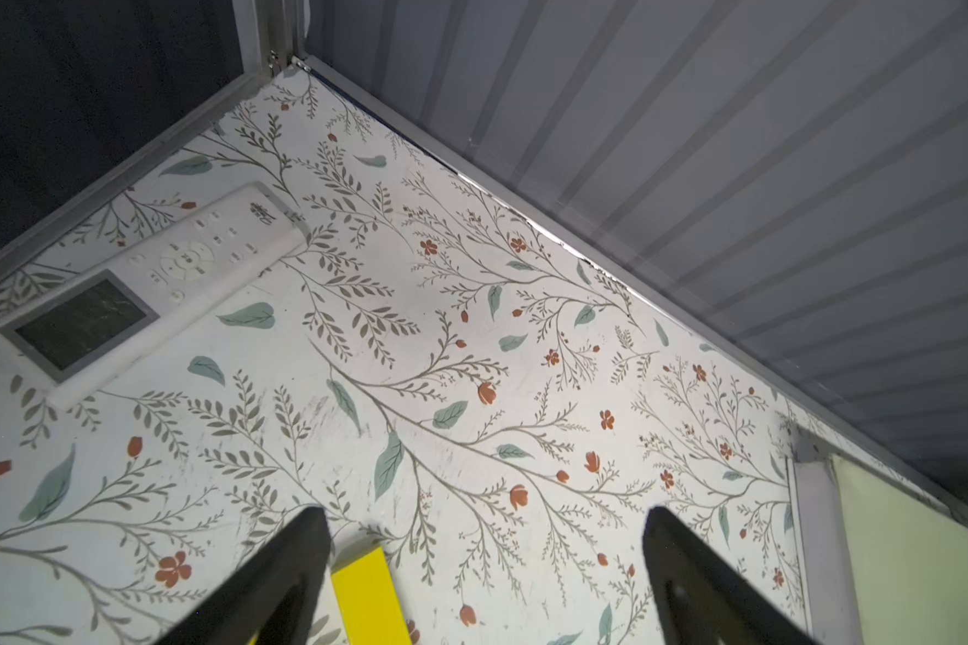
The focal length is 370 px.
For someone looking through this camera's viewfinder, is the white remote on their right or left?
left
When passing the white remote over to the yellow block at 365,593, does the object travel leftward in the photo?
no
